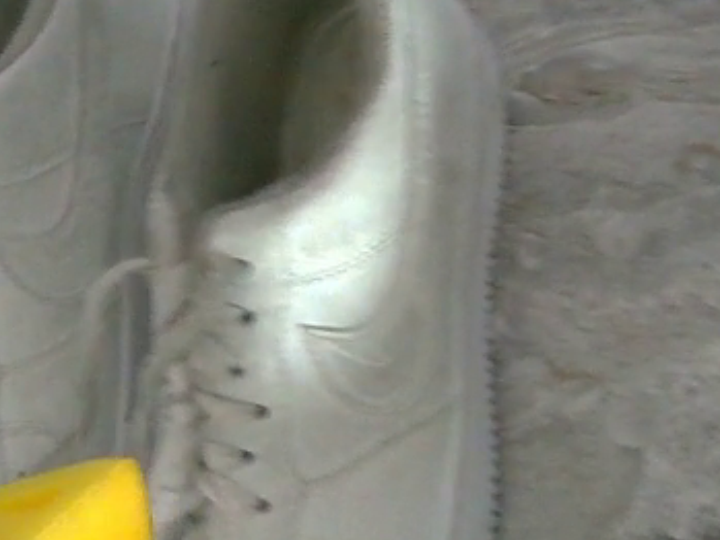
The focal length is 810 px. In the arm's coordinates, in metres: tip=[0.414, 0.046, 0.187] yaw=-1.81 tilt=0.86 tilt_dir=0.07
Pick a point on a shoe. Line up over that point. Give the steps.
Shoe: at (324, 198)
Spot straight below the gripper: (634, 491)
Error right in the picture ≈ -0.055 m
Error up in the picture ≈ 0.068 m
Picture right, in the arm's axes = (cos(yaw), sin(yaw)) = (cos(-1.81), sin(-1.81)) = (-0.237, -0.972)
Picture up, in the arm's axes = (-sin(yaw), cos(yaw)) = (0.972, -0.237)
Move = error right · picture right + error up · picture up = -0.055 · (-0.237, -0.972) + 0.068 · (0.972, -0.237) = (0.079, 0.037) m
Target = tip + move = (0.414, 0.046) + (0.079, 0.037) = (0.493, 0.083) m
Length of the move = √(0.079² + 0.037²) = 0.087 m
Lined up already (within 0.02 m)? 0.087 ≥ 0.02, so no
